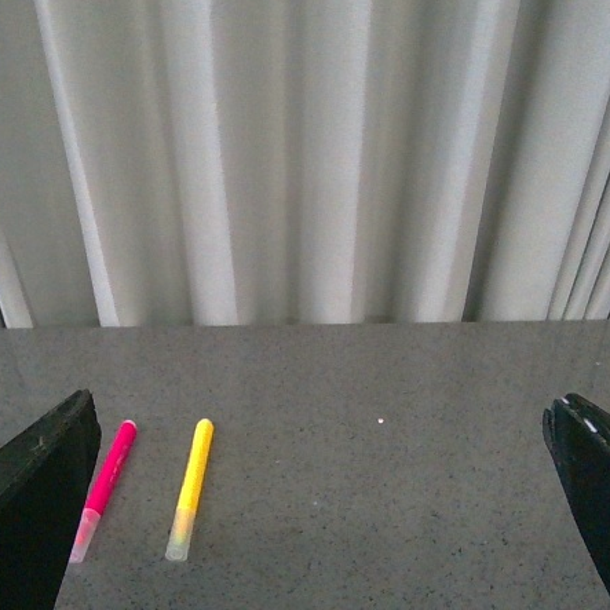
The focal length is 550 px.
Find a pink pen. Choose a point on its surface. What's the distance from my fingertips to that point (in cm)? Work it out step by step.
Where the fingertips would meet: at (312, 409), depth ≈ 10.0 cm
Pink pen: at (98, 499), depth ≈ 42.9 cm
Ahead = object depth − fingertip depth = 42.9 − 10.0 = 32.9 cm
Right of the fingertips ≈ -14.2 cm
Down from the fingertips ≈ 14.5 cm
Straight-line distance = √(ahead² + right² + down²) = √(32.9² + (-14.2)² + 14.5²) = 38.7 cm
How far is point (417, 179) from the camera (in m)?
0.620
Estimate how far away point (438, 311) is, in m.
0.663
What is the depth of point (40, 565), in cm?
8.0
